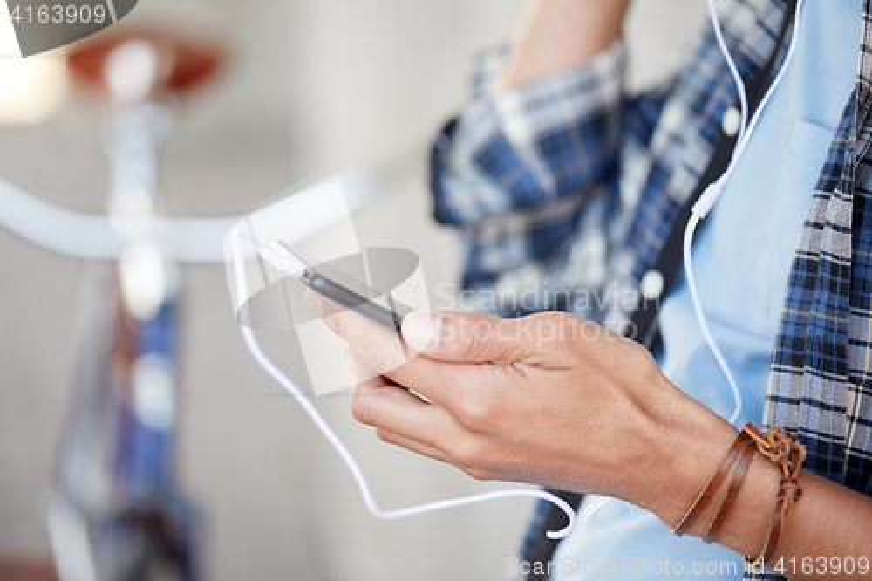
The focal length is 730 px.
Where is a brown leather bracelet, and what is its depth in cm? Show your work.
Pixel: (789, 478)
Edge pixels: (771, 559), (780, 428)
Span in pixels = √((780 - 771)² + (559 - 428)²) = 131 px
Actual span ≈ 5.3 cm
Distance from the camera = focal length × actual span / span in pixels = 730 × 5.3 / 131 = 29.5 cm
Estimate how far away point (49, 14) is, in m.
0.36
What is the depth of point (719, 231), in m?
0.40
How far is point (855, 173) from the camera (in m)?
0.33
